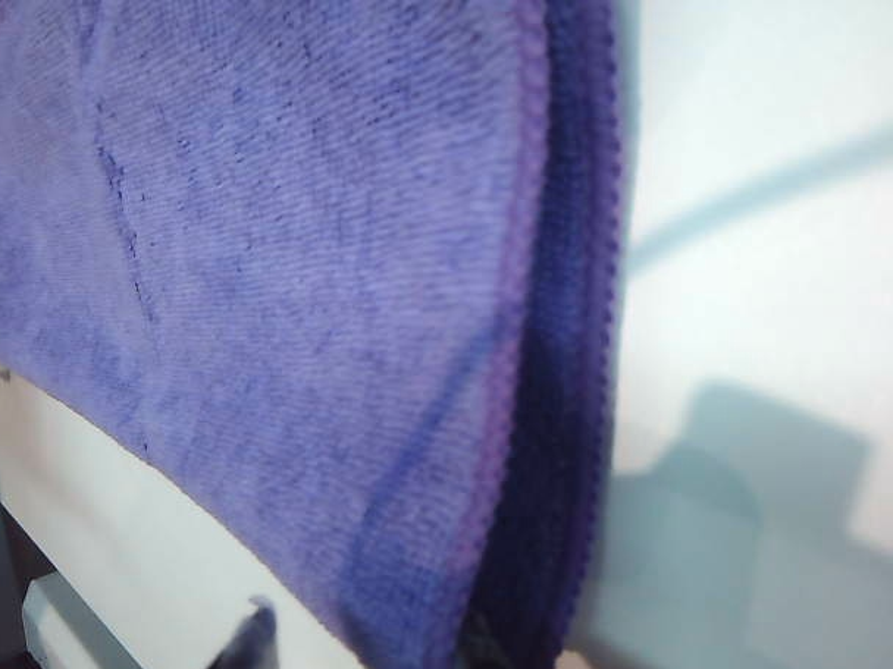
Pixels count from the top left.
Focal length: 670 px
Query: Estimate the sideways and vertical offset of the cloth at pixel 294,241 from the gripper's line of sight. I need it in centimeters. Number only. Count right and down as positive.
Result: (-2.1, -2.8)
Query: What is the forward (approach-axis) distance from the jaw tips to the cloth at pixel 294,241? I need it in centimeters. Number only.
Result: 6.9
